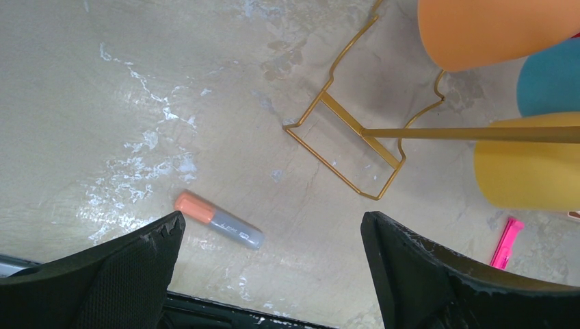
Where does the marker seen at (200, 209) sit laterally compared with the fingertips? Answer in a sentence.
The arm's lateral step to align the jaws with the marker seen at (200, 209) is 10.2 cm left.
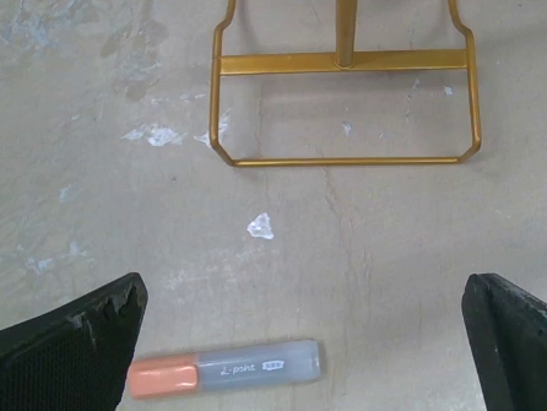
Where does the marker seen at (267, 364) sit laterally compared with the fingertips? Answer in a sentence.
The arm's lateral step to align the jaws with the marker is 3.7 cm left.
